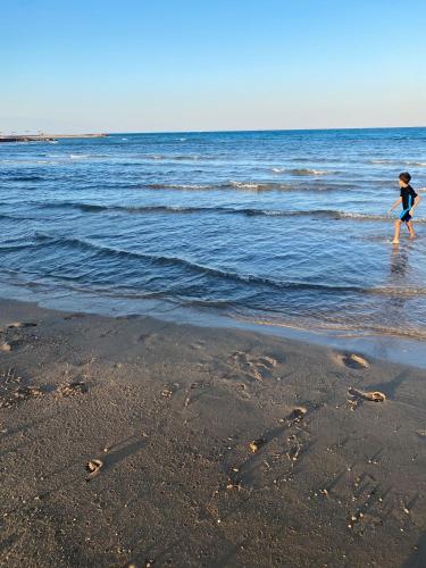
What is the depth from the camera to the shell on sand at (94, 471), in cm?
352.0
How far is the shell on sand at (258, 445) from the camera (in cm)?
377.5
